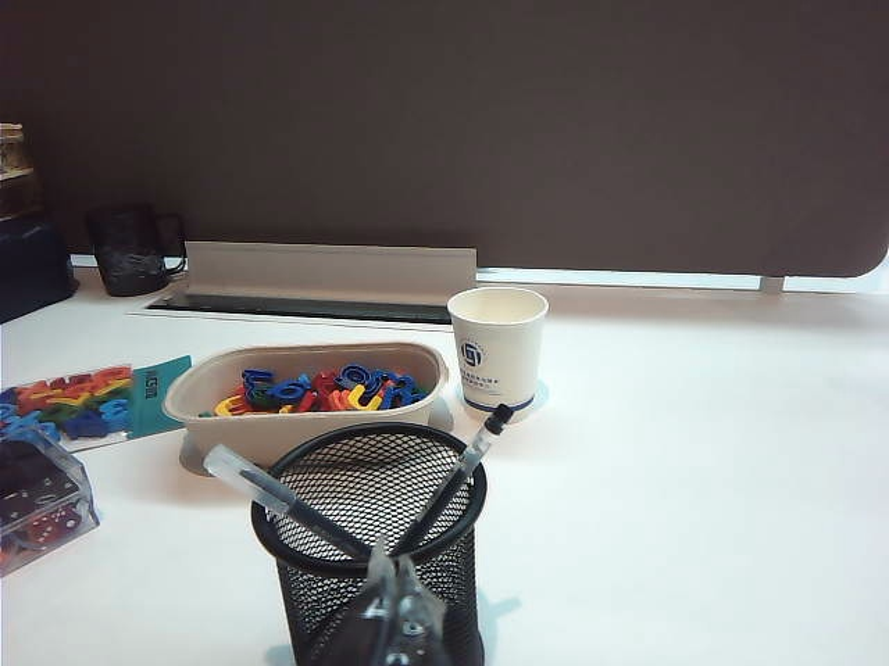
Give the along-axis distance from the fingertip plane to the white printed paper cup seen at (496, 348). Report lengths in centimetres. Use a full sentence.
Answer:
The approach depth from the fingertips to the white printed paper cup seen at (496, 348) is about 30.2 centimeters.
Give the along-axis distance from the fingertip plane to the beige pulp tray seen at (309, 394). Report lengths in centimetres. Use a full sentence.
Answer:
The approach depth from the fingertips to the beige pulp tray seen at (309, 394) is about 30.3 centimeters.
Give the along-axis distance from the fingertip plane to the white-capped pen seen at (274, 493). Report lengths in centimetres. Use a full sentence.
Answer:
The approach depth from the fingertips to the white-capped pen seen at (274, 493) is about 10.4 centimeters.
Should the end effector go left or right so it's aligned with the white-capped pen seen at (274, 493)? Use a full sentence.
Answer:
For alignment with the white-capped pen seen at (274, 493), the direction of travel is left.
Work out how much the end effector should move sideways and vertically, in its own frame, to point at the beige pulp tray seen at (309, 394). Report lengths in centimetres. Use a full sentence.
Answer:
To line the gripper up with the beige pulp tray seen at (309, 394) in its own frame, it should move 10.2 centimeters left and 19.8 centimeters down.
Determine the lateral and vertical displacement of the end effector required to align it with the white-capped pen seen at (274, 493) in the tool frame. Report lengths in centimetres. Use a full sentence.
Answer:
The sideways and vertical offset from the gripper's axis to the white-capped pen seen at (274, 493) is 5.9 centimeters left and 9.1 centimeters down.
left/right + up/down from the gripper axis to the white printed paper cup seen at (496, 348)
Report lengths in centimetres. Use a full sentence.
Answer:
Aligning the claw with the white printed paper cup seen at (496, 348) in gripper coordinates takes 3.3 centimeters right and 15.6 centimeters down.
